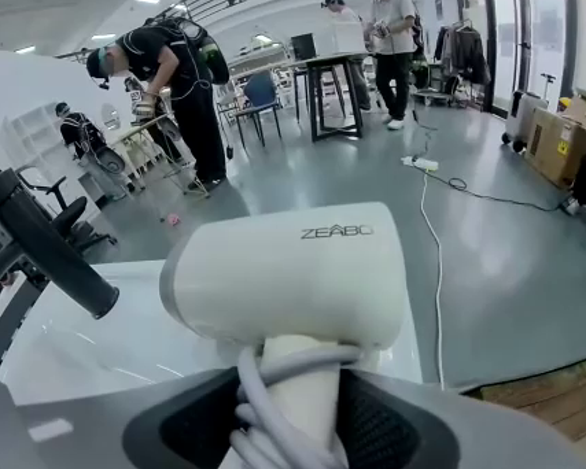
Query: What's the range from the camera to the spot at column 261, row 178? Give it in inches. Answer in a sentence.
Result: It's roughly 60.9 inches from the lens.
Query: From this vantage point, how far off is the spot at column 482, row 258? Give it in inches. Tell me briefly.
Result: 24.8 inches or so.
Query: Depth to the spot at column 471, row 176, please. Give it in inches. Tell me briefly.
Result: Somewhere near 42.3 inches.
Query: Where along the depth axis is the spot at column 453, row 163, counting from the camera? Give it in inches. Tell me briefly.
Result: About 48.1 inches.
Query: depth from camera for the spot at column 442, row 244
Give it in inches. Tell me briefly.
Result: Looks like 28.6 inches.
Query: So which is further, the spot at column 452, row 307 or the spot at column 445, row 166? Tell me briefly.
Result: Farther: the spot at column 445, row 166
